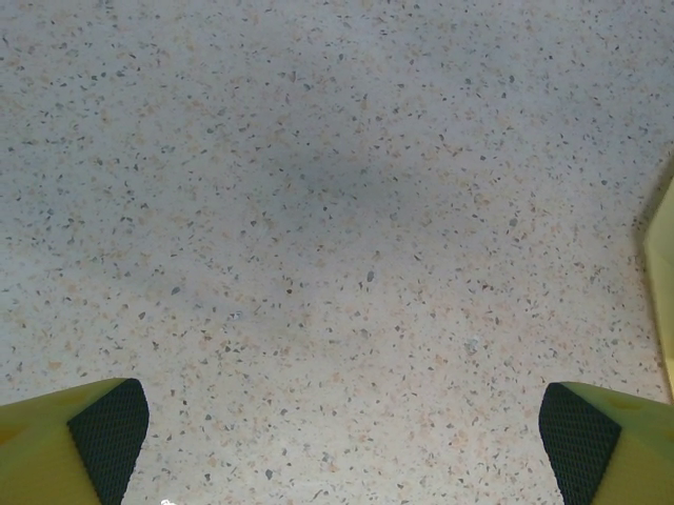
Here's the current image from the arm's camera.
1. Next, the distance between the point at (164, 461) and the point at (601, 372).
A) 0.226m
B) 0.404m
A)
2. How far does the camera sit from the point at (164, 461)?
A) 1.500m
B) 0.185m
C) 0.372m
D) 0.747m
B)
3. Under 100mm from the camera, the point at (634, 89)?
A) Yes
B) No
B)
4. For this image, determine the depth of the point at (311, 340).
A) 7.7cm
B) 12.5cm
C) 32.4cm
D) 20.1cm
D)
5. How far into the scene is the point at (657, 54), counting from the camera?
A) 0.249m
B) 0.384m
A)
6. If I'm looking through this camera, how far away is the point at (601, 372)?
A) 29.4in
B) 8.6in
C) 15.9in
B)
